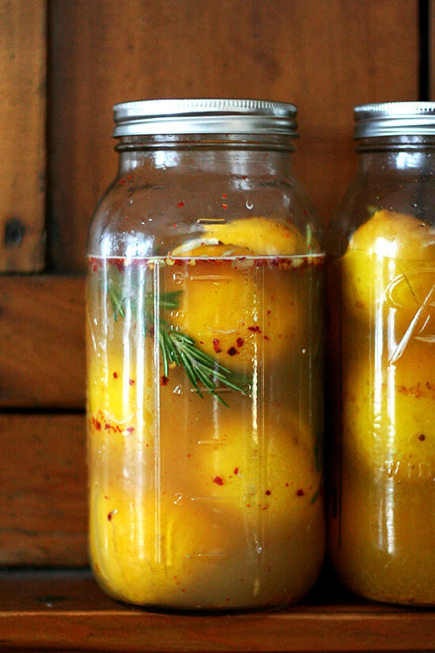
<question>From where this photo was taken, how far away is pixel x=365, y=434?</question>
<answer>roughly 63.2 cm</answer>
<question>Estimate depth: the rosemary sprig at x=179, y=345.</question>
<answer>roughly 60.5 cm</answer>
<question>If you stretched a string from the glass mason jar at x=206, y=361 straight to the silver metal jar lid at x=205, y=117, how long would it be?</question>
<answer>roughly 11.3 cm</answer>
